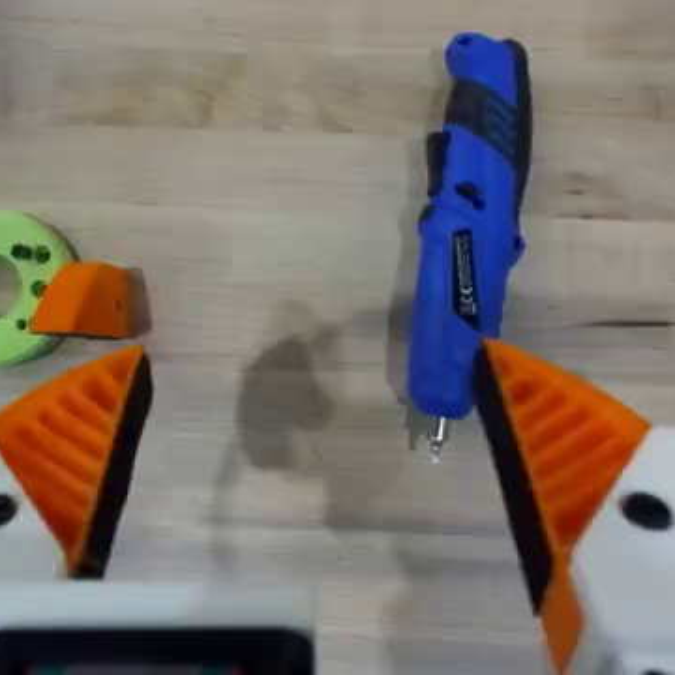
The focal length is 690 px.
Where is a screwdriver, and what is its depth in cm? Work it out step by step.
Position in the image: (477, 152)
Opposite edges: (457, 418), (487, 35)
Size in the image = sqrt((487 - 457)^2 + (418 - 35)^2) = 384 px
Real size ≈ 20.0 cm
Depth = focal length * real size / size in the image = 690 * 20.0 / 384 = 35.9 cm
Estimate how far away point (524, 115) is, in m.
0.358
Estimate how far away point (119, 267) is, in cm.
38.5
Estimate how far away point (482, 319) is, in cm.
34.2
